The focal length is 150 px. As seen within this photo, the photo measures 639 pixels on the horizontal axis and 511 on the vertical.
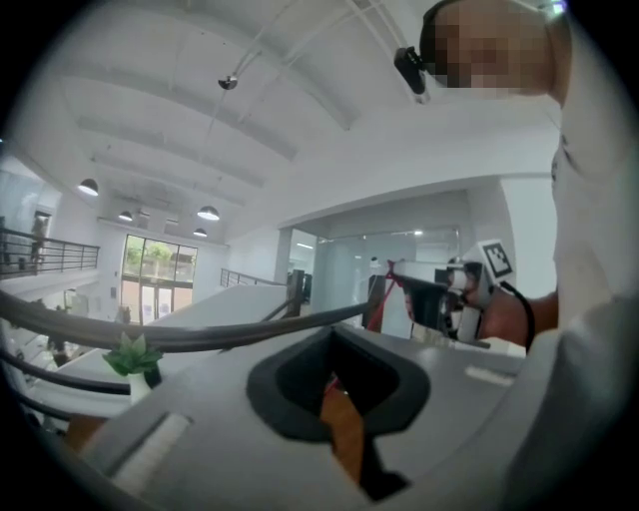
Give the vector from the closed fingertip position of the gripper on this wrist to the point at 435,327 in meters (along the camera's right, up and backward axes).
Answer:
(0.157, -0.061, -0.076)

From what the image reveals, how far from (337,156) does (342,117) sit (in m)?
0.696

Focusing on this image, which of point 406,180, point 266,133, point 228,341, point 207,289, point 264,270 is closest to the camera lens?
point 228,341

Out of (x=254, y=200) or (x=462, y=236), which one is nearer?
(x=462, y=236)

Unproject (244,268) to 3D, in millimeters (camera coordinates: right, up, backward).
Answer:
(-2791, -535, -4695)

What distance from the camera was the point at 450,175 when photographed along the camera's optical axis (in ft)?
3.602

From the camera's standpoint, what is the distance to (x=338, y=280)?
447.2cm

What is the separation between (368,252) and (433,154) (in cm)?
296.1

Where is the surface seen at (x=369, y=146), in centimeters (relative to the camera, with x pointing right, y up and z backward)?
(59.7, 149.1, -179.9)

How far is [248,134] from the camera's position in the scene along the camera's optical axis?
2309mm

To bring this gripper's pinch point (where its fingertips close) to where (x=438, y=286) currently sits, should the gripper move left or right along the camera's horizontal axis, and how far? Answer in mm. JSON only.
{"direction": "right", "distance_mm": 139}

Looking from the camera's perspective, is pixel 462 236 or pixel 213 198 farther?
pixel 213 198

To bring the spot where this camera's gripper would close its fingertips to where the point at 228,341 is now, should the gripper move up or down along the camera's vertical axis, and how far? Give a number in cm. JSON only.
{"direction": "down", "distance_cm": 26.7}

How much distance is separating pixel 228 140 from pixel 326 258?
13.754ft

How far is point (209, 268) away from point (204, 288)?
1.037m

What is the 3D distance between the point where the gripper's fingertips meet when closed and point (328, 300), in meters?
4.642

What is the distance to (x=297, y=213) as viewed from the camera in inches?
102.86

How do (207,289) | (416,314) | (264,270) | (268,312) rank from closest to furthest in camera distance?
1. (416,314)
2. (268,312)
3. (264,270)
4. (207,289)

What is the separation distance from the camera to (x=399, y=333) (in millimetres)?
3024

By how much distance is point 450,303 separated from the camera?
0.556ft

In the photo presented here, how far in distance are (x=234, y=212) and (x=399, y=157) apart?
614.9 centimetres

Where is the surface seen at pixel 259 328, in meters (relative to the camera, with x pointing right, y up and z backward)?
(-0.275, -0.308, -0.543)

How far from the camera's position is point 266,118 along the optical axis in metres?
2.070

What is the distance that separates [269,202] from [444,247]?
432.3 cm

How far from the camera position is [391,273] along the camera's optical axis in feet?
0.677

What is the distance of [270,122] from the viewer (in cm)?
217.2

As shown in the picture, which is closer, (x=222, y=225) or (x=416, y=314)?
(x=416, y=314)
